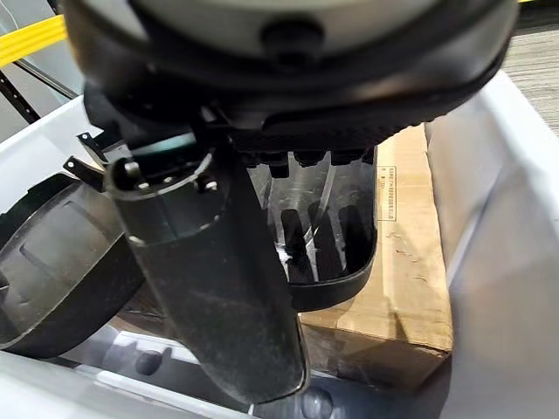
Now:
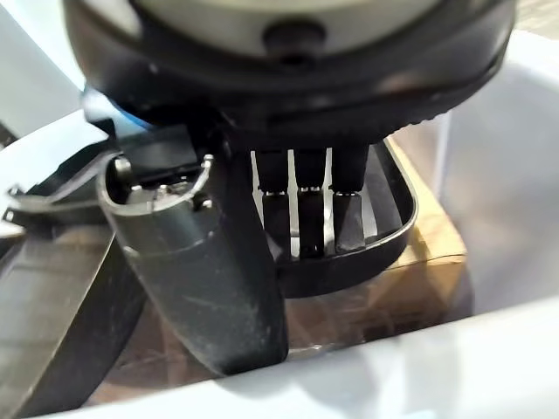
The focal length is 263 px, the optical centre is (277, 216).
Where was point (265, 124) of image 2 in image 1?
on the gripper
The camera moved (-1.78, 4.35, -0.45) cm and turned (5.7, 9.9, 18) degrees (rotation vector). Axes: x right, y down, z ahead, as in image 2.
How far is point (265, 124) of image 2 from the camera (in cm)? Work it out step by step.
In image 1: it moves with the camera, so can't triangulate
Estimated depth ~ 6.1 cm
